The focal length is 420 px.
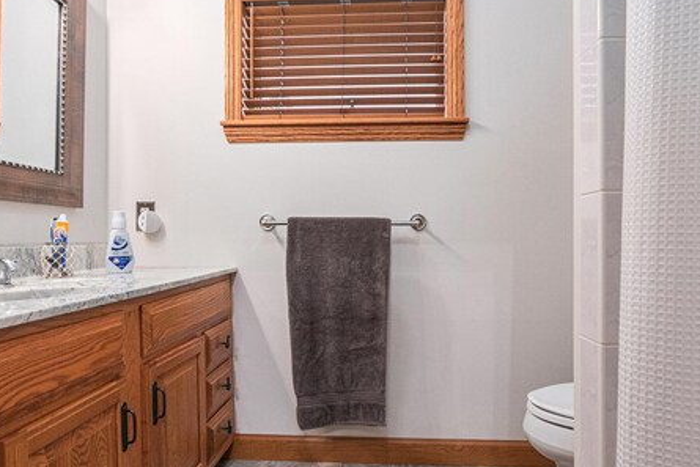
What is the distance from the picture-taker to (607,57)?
0.73 meters

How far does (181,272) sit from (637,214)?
4.77 feet

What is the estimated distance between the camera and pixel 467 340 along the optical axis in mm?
1749

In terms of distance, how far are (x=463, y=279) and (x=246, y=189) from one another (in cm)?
100

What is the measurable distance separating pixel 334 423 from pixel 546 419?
33.3 inches

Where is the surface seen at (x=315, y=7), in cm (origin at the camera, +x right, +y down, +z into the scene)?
(-14, -96, 183)

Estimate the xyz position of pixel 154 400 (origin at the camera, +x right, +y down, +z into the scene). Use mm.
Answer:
(-542, 468, 1214)

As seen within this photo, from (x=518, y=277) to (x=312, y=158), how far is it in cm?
100

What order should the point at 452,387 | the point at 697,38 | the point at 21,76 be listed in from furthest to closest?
the point at 452,387, the point at 21,76, the point at 697,38

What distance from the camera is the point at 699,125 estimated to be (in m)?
0.45

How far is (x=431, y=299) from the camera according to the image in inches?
69.5

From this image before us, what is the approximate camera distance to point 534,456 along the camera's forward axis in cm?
169

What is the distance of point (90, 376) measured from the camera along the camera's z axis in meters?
0.97

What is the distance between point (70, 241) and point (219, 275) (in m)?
0.62

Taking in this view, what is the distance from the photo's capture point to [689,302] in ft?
1.49

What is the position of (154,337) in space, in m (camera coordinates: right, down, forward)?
(-0.54, 0.29, 1.22)

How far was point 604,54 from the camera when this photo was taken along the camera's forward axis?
2.40ft

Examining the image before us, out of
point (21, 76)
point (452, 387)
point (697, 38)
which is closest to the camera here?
point (697, 38)

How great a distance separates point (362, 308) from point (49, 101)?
1.39 m

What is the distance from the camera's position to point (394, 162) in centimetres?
179

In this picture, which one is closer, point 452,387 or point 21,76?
point 21,76

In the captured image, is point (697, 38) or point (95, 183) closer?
point (697, 38)

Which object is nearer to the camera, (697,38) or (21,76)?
(697,38)
